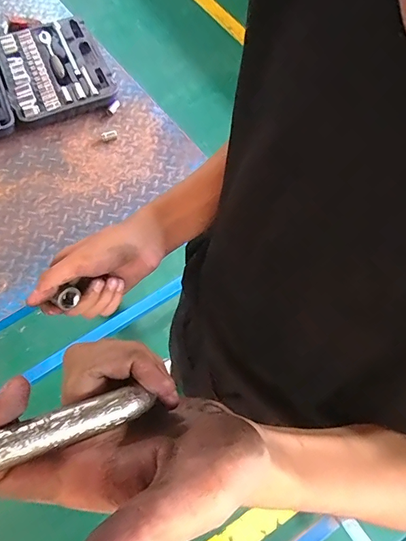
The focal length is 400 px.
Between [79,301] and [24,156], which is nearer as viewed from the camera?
[79,301]

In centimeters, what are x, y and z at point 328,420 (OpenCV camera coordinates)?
(10.8, 13.1, 35.9)

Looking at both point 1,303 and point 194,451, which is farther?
point 1,303

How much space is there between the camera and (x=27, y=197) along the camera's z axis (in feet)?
3.20

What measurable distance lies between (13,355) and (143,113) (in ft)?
3.39

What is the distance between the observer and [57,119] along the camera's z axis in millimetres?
1092

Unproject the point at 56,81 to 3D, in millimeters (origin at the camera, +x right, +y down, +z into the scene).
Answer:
(-422, -540, 1130)

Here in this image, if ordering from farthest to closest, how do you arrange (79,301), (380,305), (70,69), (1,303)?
(70,69) → (1,303) → (79,301) → (380,305)

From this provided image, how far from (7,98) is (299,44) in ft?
3.52

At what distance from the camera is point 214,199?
17.71 inches

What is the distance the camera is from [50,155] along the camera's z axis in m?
1.05

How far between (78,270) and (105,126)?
83.5 cm

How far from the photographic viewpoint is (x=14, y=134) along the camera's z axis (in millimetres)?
1055

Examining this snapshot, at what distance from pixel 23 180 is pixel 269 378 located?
0.87 m

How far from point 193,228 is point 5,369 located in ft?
4.54

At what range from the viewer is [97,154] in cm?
104.6

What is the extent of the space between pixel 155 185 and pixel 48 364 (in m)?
0.68

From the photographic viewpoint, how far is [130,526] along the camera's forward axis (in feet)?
0.42

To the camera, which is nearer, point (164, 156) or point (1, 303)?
point (1, 303)

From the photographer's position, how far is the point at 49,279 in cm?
36.9

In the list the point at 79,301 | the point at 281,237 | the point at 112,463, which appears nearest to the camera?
the point at 112,463

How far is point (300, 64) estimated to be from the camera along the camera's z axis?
0.28 meters

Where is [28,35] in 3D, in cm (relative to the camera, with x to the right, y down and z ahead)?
(-55.2, -73.9, 124.2)
